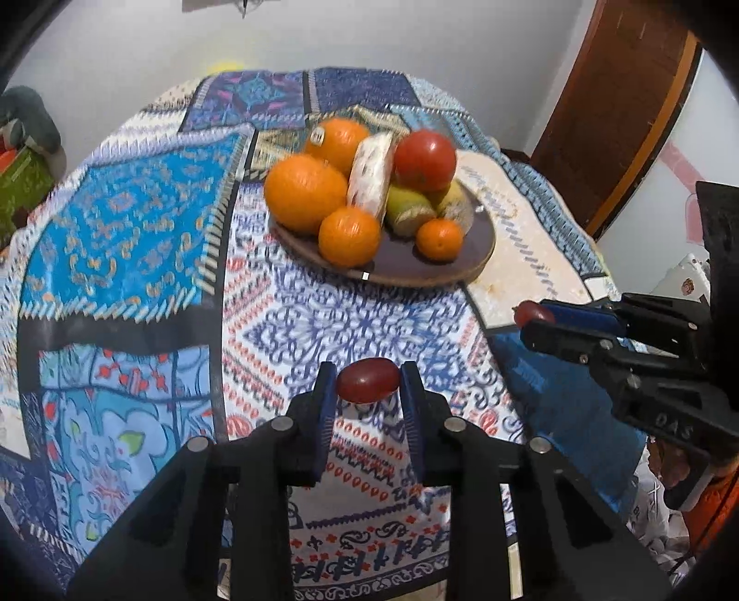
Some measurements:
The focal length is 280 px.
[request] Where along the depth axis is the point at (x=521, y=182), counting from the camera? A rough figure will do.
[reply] It's about 332 millimeters away.
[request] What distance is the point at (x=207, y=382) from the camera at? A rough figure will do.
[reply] About 136 millimeters from the camera.
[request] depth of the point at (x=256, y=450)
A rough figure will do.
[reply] Roughly 66 millimeters.
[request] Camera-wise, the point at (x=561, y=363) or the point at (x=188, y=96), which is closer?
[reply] Closer: the point at (x=561, y=363)
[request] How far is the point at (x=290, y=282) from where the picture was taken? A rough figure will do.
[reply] 186 millimeters from the camera.
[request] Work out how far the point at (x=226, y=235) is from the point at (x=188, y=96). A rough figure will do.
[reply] Around 362 millimeters.
